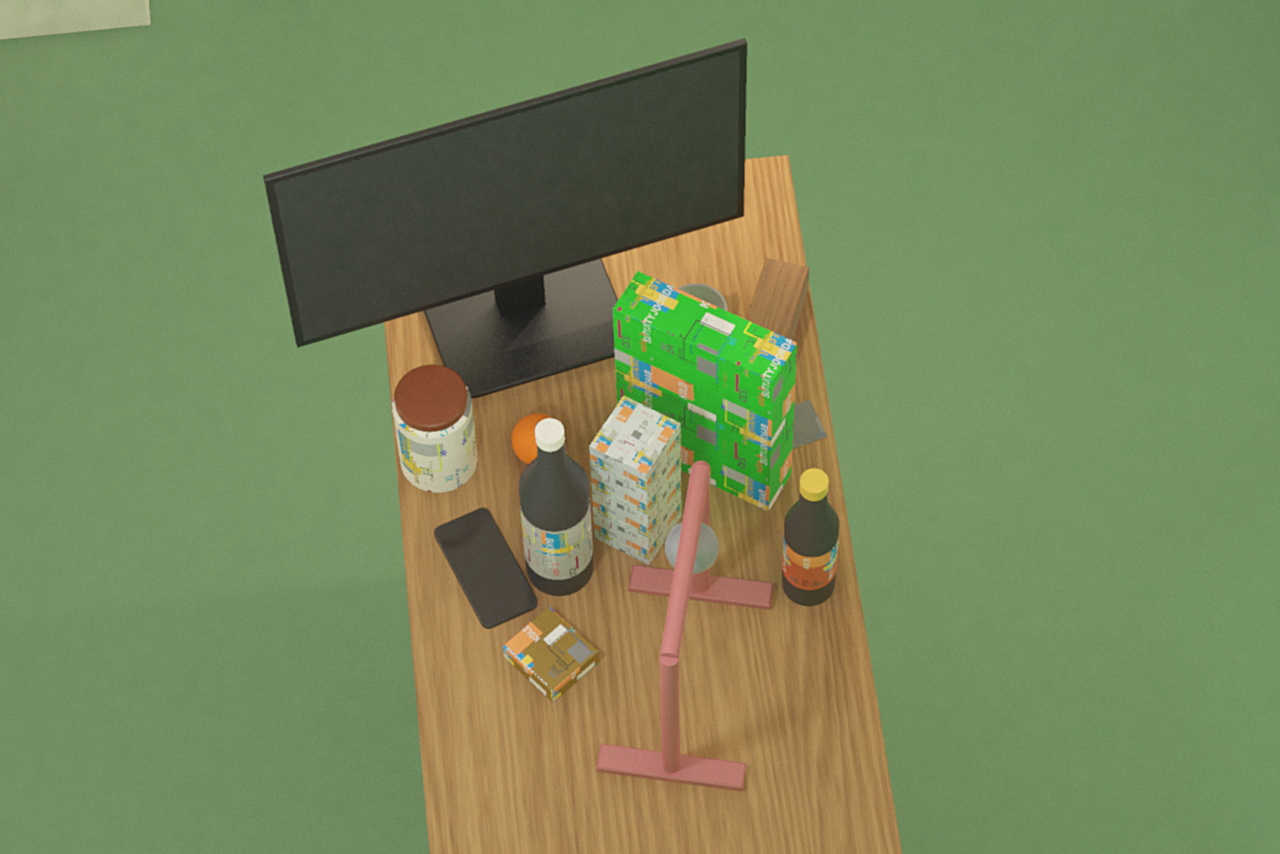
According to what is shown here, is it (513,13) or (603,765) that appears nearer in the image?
(603,765)

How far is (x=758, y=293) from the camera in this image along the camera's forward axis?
393.1cm

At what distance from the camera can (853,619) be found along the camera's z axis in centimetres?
376.6

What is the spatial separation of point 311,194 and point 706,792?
2.533 ft

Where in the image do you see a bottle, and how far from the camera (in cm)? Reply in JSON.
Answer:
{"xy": [810, 543], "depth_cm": 365.2}

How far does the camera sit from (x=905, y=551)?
180.56 inches

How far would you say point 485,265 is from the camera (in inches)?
151.20

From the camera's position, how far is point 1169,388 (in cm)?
471.0

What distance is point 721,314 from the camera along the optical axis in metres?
3.635

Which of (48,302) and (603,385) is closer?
(603,385)

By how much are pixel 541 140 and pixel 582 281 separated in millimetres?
347

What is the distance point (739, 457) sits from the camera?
3.767 metres

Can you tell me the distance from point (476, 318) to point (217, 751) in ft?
2.701

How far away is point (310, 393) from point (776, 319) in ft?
3.369

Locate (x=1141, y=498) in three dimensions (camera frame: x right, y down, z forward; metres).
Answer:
(0.685, 0.098, 4.622)

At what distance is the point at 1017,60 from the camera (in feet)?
16.410

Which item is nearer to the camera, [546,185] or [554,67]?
[546,185]

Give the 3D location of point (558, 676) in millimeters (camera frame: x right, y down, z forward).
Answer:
(-89, 273, 3703)
